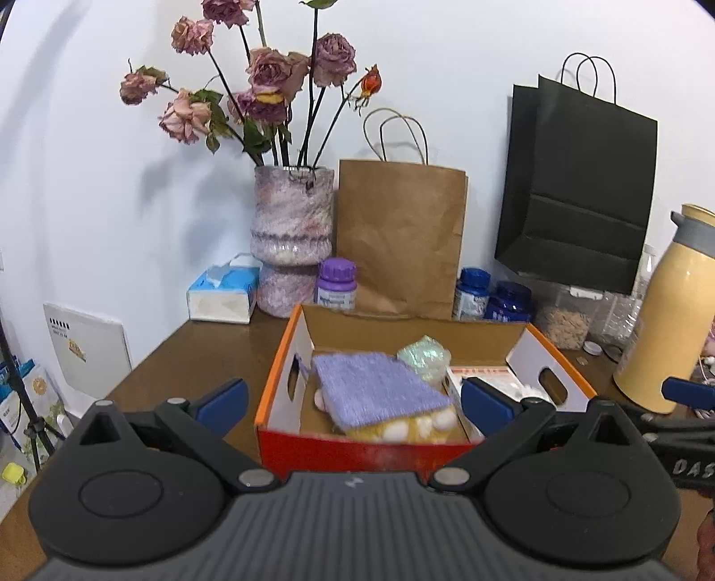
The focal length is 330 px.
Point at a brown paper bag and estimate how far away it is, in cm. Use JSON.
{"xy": [401, 214], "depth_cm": 50.0}
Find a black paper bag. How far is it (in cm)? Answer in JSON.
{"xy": [582, 154], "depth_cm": 39.9}
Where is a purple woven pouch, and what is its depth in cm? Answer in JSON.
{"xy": [366, 388], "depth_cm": 29.1}
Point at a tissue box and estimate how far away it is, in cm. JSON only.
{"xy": [222, 295], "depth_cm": 48.2}
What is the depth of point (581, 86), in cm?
43.1
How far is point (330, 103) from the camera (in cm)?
50.6
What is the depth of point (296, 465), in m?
0.228
